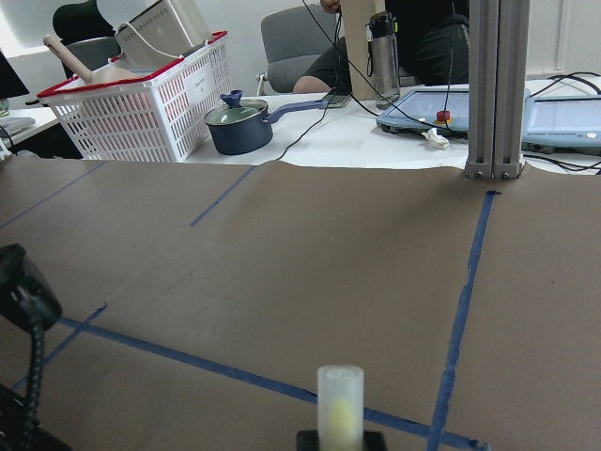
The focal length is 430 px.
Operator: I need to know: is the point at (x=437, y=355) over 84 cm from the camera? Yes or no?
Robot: No.
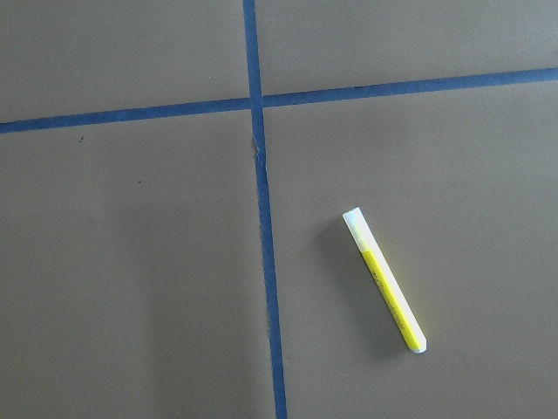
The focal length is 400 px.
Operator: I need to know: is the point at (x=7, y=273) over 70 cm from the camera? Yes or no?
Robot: No.
